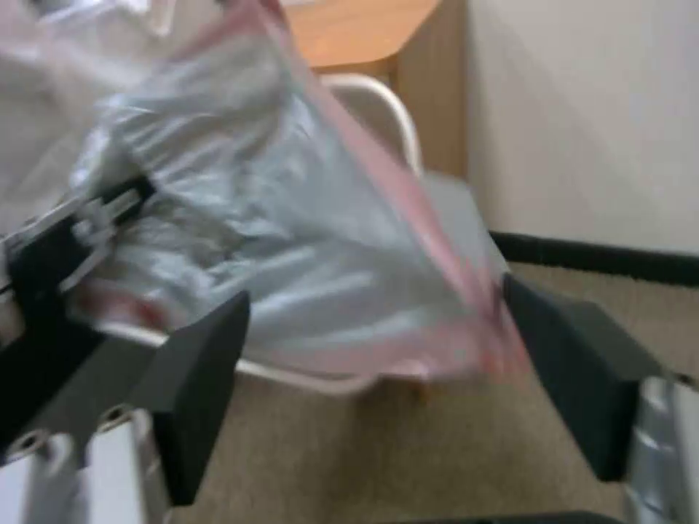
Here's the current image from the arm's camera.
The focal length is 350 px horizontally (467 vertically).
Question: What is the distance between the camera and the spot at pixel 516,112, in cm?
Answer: around 62.4 cm

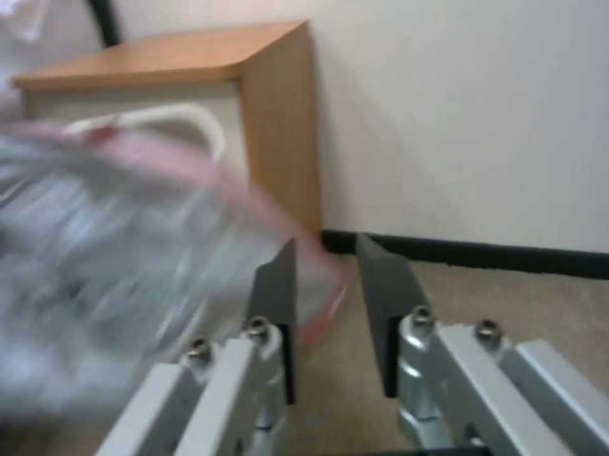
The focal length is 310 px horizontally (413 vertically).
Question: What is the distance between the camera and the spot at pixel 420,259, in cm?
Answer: around 76.2 cm

